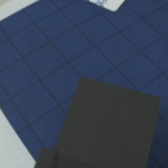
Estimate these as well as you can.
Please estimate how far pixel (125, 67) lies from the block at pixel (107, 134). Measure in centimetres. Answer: approximately 9.1 cm
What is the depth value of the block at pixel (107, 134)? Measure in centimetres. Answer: approximately 14.8 cm
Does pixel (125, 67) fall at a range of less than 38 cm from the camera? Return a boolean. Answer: true
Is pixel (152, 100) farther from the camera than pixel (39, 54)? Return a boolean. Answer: false
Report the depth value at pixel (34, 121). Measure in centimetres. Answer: approximately 20.5 cm
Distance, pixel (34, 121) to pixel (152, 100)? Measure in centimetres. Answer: approximately 9.1 cm
